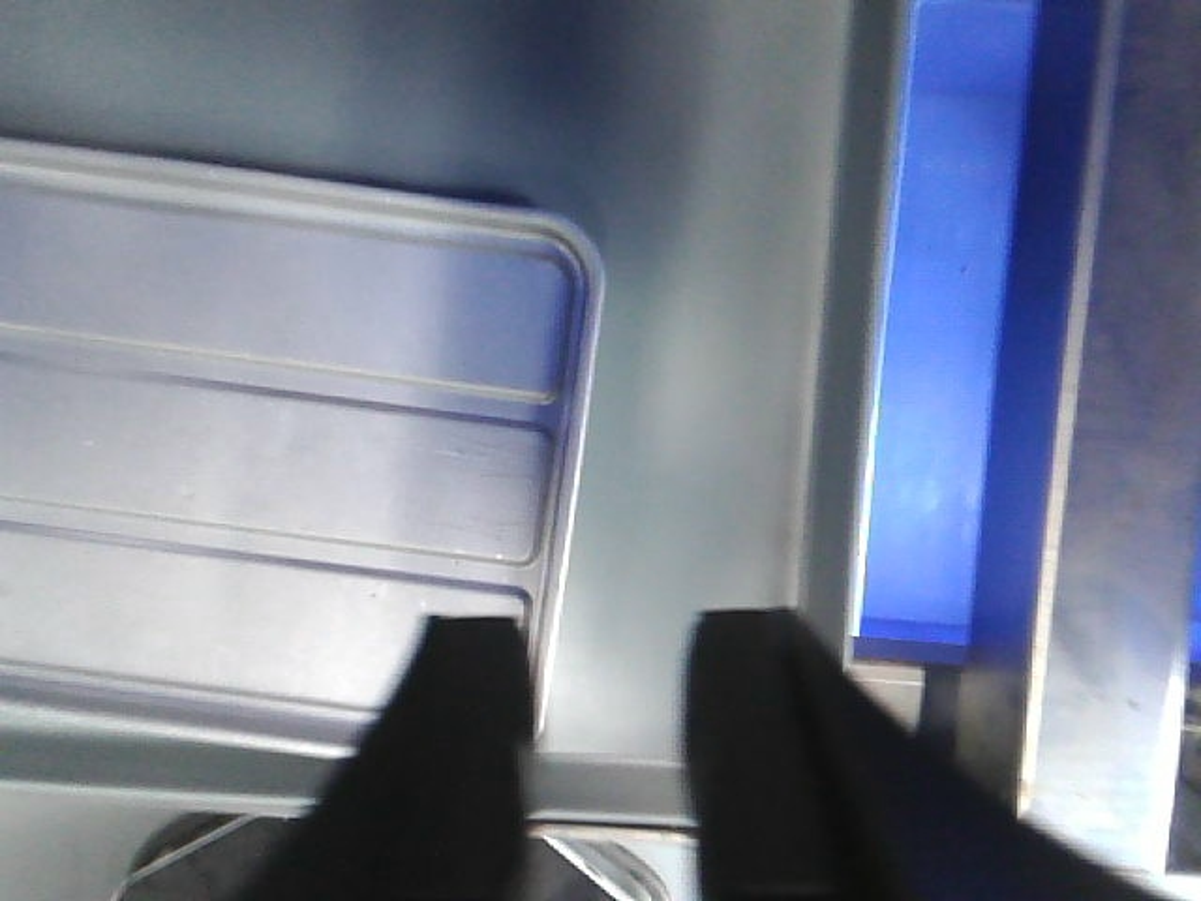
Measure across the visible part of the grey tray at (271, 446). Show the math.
Physical size ≈ 13.4 cm
Edge pixels: (236, 727), (305, 182)
Size in pixels = sqrt((305 - 236)^2 + (727 - 182)^2) = 549 px
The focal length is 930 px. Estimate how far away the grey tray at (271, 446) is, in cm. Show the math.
Distance from the camera = focal length * physical size / size in pixels = 930 * 13.4 / 549 = 22.7 cm
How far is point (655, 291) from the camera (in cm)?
23.3
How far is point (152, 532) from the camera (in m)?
0.23
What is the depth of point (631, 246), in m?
0.24
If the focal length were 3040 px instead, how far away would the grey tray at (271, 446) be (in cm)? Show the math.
Distance from the camera = focal length * physical size / size in pixels = 3040 * 13.4 / 549 = 74.2 cm
